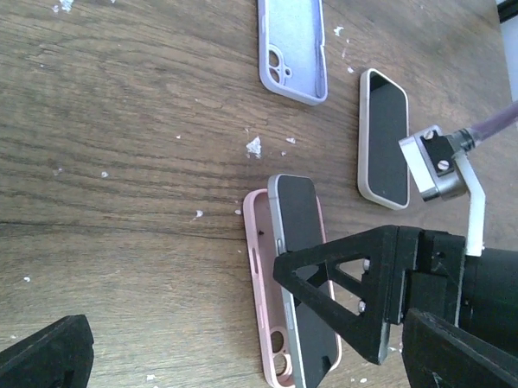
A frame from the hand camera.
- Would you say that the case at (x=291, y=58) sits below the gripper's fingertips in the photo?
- no
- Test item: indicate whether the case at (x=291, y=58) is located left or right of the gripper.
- right
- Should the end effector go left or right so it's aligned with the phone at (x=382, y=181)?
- right
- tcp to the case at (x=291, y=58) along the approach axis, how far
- 27.6 cm
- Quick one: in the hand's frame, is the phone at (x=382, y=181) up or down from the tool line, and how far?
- down by 4.9 cm
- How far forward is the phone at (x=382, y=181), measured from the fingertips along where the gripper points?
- 26.0 cm
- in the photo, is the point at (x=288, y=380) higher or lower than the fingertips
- lower
